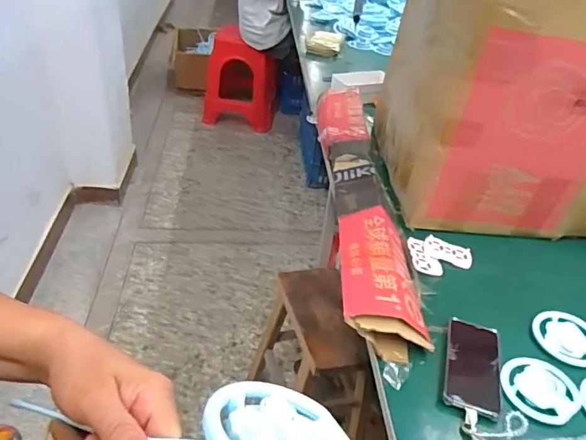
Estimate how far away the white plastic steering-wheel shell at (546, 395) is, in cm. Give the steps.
Edges: (504, 364), (573, 416)
Physical size ≈ 12.4 cm
Size in pixels = sqrt((573 - 504)^2 + (416 - 364)^2) = 86 px
Focal length ≈ 500 px
Depth = focal length * physical size / size in pixels = 500 * 12.4 / 86 = 72.1 cm
